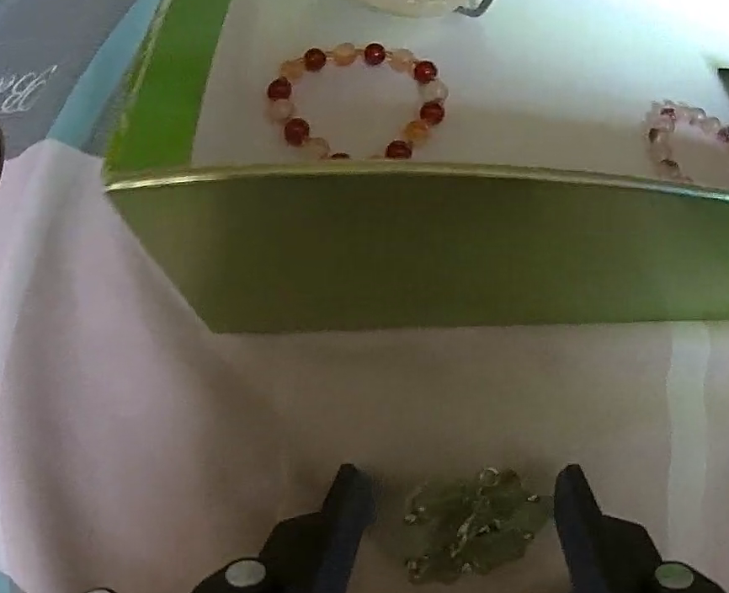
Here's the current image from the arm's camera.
Estimate the camera's range to the spot at [433, 541]. Answer: It's about 115 mm away.
How much distance separates the camera from the spot at [679, 323]? Answer: Depth: 139 mm.
Roughly how far is the green box near [541, 265] from the green leaf-shaped ornament near [475, 527] in the actual scene? Answer: About 65 mm, straight-line.
Looking at this photo, what's the depth of the green box near [541, 265]? Answer: It's about 98 mm away.
So how far away from us is the spot at [336, 395] in this picture? Answer: I'd say 129 mm.
Tell me if the green leaf-shaped ornament near [475, 527] is beyond 50 mm from the camera. Answer yes or no. Answer: Yes.
